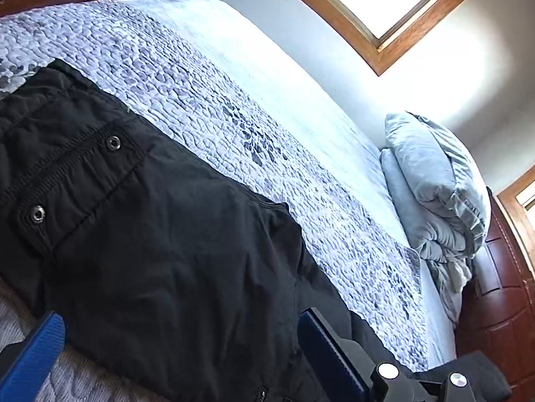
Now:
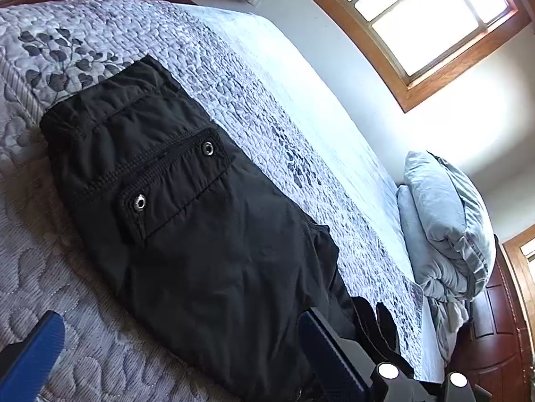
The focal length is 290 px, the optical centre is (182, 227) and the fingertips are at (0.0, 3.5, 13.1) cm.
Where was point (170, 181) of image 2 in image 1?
[71, 186]
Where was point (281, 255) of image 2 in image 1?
[223, 244]
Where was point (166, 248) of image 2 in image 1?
[77, 256]
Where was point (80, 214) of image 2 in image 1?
out of view
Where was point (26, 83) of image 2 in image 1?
out of view
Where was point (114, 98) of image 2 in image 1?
[13, 111]
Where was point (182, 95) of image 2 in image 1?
[94, 92]
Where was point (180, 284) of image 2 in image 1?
[97, 293]
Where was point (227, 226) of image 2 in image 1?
[145, 223]
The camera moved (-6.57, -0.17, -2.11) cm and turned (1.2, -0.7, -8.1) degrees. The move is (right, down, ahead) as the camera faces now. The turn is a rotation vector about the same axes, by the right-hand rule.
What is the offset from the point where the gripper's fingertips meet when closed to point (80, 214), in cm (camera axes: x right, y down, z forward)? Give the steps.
Same point in image 1: out of view, so can't triangulate
Depth by eye ~ 18.7 cm
Right of the camera ~ -6.9 cm
Down from the camera ~ -0.9 cm
From the fingertips = (right, down, depth) - fingertips = (-6.9, -0.9, 18.7) - (0.0, 3.5, 13.1) = (-6.9, -4.4, 5.6) cm
Between the fingers? no
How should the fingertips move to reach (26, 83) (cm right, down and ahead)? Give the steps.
Same point in image 1: out of view, so can't triangulate
Depth by eye ~ 23.1 cm
Right of the camera ~ -15.4 cm
Down from the camera ~ -14.2 cm
From the fingertips = (right, down, depth) - fingertips = (-15.4, -14.2, 23.1) - (0.0, 3.5, 13.1) = (-15.4, -17.7, 10.0) cm
Between the fingers? no
